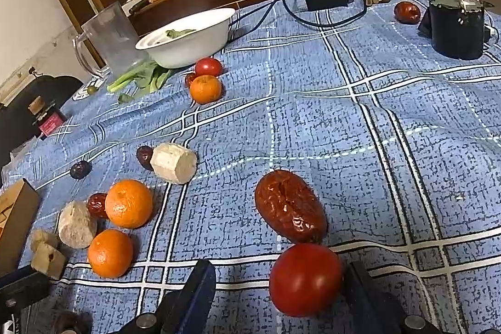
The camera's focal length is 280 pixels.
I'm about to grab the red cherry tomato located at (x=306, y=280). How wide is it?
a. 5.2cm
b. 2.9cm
b

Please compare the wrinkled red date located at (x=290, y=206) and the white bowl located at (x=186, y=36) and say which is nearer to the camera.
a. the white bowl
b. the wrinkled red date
b

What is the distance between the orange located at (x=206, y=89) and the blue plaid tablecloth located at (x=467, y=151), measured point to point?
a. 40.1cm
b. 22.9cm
b

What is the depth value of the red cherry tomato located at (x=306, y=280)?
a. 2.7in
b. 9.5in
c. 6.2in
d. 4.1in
d

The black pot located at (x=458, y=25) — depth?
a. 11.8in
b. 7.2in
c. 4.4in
b

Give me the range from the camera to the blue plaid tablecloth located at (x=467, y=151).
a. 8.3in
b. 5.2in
b

